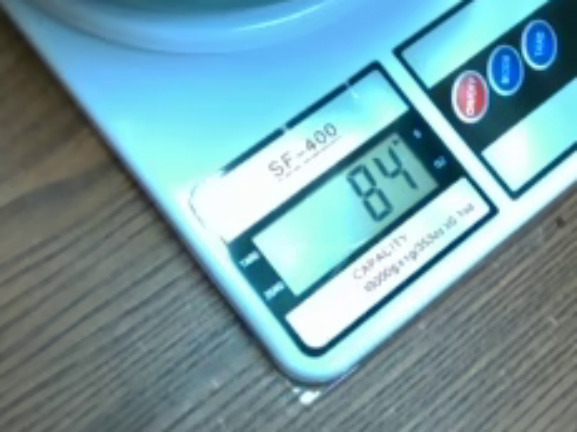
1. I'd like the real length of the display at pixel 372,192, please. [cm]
5.1 cm.
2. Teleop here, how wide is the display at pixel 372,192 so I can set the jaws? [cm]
2.1 cm.
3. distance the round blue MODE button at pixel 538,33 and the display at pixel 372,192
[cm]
7.3 cm.
